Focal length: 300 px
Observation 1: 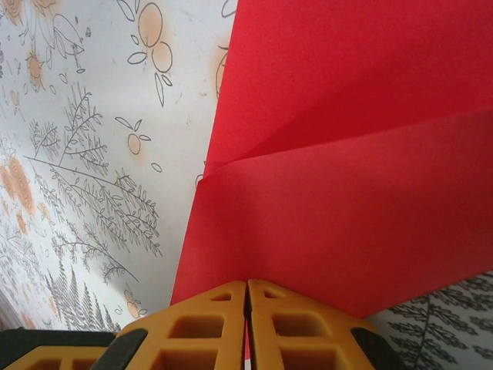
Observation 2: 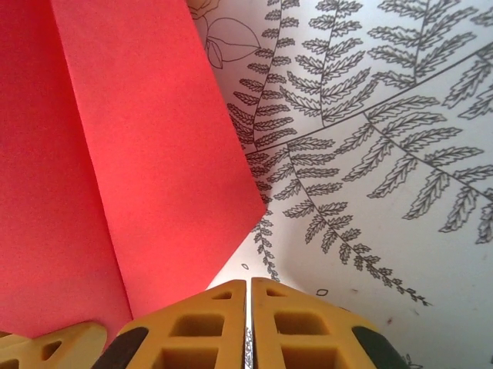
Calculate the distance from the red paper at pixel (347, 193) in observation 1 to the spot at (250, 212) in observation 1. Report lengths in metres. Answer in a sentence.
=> As the crow flies, the red paper at pixel (347, 193) in observation 1 to the spot at (250, 212) in observation 1 is 0.028 m.
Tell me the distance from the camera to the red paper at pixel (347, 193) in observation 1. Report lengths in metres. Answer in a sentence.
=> The picture puts the red paper at pixel (347, 193) in observation 1 at a depth of 0.064 m.
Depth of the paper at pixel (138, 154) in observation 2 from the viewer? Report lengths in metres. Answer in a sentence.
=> The paper at pixel (138, 154) in observation 2 appears at a camera distance of 0.087 m.
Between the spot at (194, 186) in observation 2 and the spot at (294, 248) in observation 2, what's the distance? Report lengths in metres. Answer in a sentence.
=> Going straight from the spot at (194, 186) in observation 2 to the spot at (294, 248) in observation 2 covers 0.037 m.
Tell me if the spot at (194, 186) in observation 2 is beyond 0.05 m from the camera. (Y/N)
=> Y
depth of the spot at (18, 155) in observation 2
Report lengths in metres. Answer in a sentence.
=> Judging by eye, the spot at (18, 155) in observation 2 is 0.076 m from the camera.
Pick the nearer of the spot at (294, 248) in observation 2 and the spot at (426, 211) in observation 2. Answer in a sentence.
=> From the camera's viewpoint, the closer of the spot at (294, 248) in observation 2 and the spot at (426, 211) in observation 2 is the spot at (426, 211) in observation 2.
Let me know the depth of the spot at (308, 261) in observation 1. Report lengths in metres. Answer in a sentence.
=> The range from the camera to the spot at (308, 261) in observation 1 is 0.075 m.
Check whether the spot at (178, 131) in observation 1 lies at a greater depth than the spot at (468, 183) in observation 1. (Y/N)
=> Y
